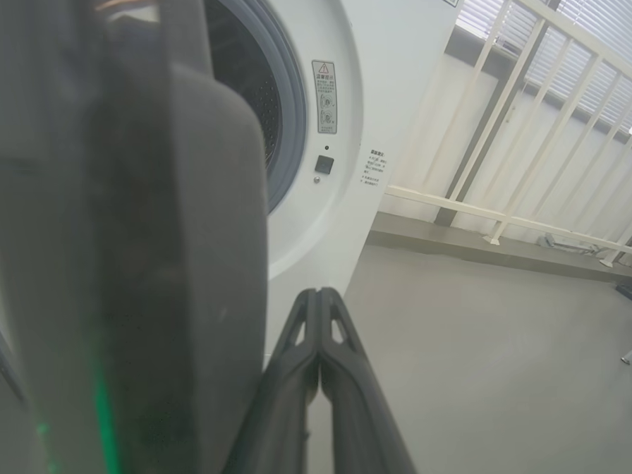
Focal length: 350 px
**Q: distance between the surface at x=420, y=85 and the white railing at x=547, y=130?**
4.3 feet

**Distance of the white railing at x=547, y=130 from the lens?**
4.5 feet

**So how far is the surface at x=552, y=100 from the surface at x=410, y=278?**
3.0 feet

